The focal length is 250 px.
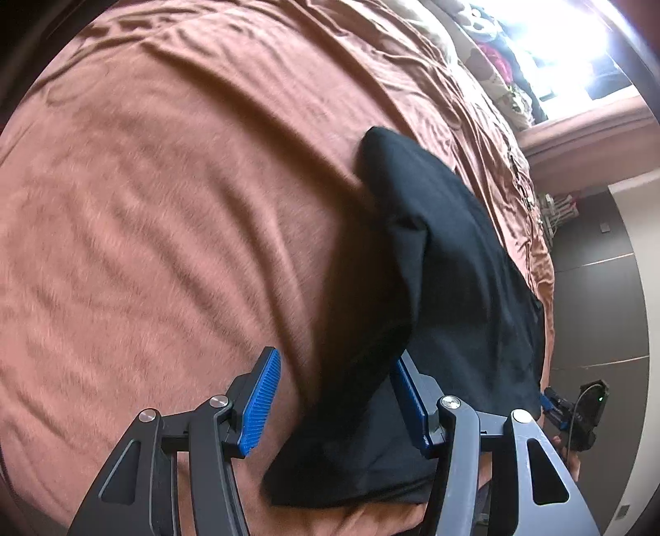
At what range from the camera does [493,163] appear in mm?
410

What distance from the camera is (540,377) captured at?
0.32 metres

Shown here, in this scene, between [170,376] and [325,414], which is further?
[325,414]

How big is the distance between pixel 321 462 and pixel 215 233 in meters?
0.13

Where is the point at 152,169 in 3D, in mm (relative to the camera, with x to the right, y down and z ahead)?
(-91, -59, 95)

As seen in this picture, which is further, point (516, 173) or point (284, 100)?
point (516, 173)

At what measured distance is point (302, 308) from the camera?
0.13 m

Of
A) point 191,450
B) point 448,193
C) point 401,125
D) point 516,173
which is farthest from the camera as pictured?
point 516,173

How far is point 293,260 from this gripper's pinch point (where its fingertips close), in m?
0.05

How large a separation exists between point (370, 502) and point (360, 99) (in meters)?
0.35

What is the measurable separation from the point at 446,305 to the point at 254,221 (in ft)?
0.49

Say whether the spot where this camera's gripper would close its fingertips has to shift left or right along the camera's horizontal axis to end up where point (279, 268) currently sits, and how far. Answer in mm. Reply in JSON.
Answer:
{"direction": "left", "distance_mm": 26}

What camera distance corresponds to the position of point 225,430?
66 millimetres

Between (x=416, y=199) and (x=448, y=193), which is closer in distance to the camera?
(x=416, y=199)

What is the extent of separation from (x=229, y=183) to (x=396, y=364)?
0.402 ft

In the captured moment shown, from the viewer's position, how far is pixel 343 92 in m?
0.20

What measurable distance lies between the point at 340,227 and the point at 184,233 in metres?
0.09

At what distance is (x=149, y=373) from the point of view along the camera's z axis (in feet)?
0.27

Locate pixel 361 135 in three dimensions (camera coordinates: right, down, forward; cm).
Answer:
(2.7, -13.4, 19.7)

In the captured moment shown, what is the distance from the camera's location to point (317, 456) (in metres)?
0.11

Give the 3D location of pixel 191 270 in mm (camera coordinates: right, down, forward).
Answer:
(-64, -7, 103)

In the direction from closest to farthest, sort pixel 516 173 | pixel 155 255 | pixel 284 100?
pixel 155 255 → pixel 284 100 → pixel 516 173

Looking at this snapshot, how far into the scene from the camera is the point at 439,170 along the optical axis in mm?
201

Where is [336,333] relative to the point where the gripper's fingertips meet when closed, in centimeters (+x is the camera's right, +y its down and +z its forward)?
(0.3, -0.8, 1.0)

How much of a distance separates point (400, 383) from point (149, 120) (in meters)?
0.19

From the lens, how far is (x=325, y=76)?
0.625 feet

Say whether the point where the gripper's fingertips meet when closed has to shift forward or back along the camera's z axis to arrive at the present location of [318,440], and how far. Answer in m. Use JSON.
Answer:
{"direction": "back", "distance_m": 0.021}
